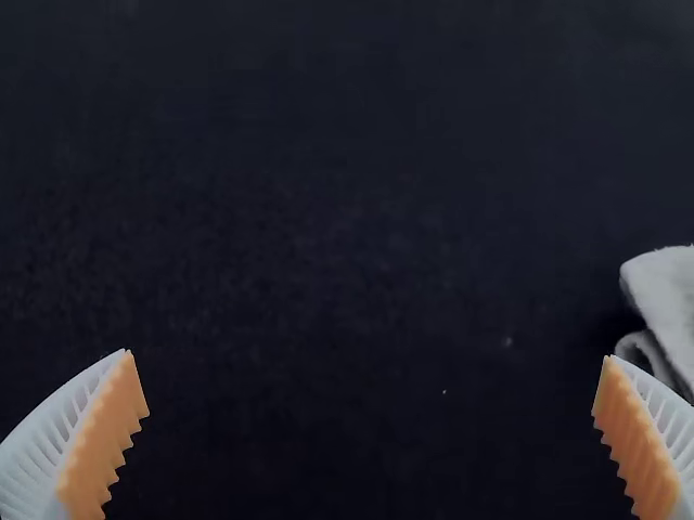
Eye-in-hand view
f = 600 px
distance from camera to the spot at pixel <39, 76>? ~24.1 centimeters
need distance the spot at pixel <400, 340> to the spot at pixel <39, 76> ~21.9 centimeters
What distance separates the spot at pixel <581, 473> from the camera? ~20.2 centimeters
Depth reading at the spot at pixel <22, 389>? ~16.6 centimeters
